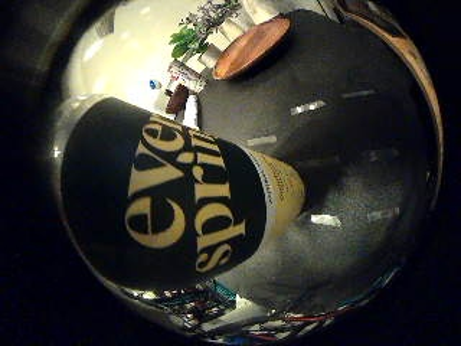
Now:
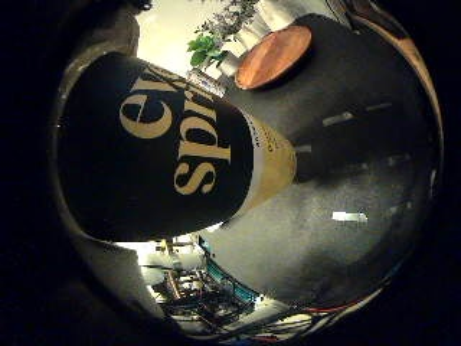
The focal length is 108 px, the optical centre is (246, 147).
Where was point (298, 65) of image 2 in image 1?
[276, 55]
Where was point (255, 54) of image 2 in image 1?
[235, 45]
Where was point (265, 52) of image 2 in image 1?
[245, 43]
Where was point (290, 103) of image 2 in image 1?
[264, 92]
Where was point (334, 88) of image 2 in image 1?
[311, 75]
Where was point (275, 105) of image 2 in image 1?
[249, 95]
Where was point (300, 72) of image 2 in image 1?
[277, 61]
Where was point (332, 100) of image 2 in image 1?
[306, 87]
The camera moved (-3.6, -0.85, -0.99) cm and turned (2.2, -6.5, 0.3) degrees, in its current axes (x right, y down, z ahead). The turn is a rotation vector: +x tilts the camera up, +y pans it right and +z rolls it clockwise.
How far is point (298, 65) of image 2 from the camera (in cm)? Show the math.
In image 1: (276, 55)
Lens distortion: too large to triangulate
Depth by eye ≈ 20.6 cm
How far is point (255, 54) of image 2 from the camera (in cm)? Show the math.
In image 1: (235, 45)
Lens distortion: too large to triangulate
Depth by eye ≈ 29.6 cm
